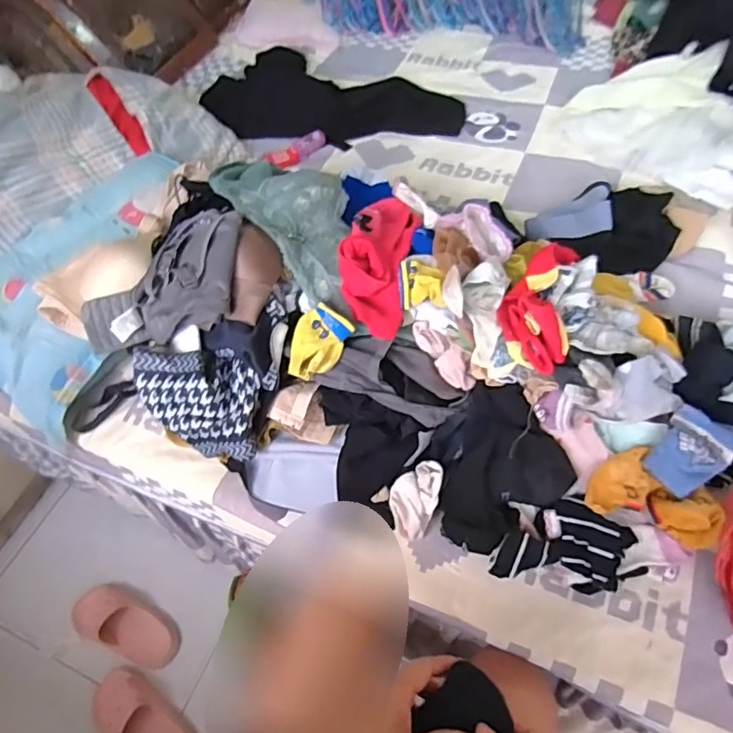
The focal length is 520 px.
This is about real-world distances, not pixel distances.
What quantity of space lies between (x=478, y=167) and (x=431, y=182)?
0.11m

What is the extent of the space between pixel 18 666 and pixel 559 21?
1.86 metres

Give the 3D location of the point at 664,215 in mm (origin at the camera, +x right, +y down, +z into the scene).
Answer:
(481, -243, 850)

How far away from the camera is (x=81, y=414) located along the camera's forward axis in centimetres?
76.3

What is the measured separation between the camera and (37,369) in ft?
2.37

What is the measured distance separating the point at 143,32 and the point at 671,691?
1581 millimetres

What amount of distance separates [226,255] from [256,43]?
1.01 meters

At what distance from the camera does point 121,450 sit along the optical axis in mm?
760

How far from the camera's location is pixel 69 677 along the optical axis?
3.160ft

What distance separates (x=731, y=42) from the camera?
1010 millimetres

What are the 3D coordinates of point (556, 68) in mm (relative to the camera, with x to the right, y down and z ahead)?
(445, -699, 1239)

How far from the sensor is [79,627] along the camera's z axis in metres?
1.00

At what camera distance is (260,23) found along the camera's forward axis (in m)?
1.39

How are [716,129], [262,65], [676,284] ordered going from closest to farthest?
[676,284] → [716,129] → [262,65]

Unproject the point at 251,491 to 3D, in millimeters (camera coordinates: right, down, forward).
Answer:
(-147, 161, 672)

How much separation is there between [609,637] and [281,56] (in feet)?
4.42

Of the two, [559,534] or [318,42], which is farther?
[318,42]

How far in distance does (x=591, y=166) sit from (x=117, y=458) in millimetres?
977

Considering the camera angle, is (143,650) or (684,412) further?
(143,650)

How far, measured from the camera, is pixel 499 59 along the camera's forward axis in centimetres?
127.0

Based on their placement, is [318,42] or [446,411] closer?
[446,411]

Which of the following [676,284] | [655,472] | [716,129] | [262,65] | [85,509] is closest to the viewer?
[655,472]

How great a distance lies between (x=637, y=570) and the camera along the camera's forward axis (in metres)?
0.57
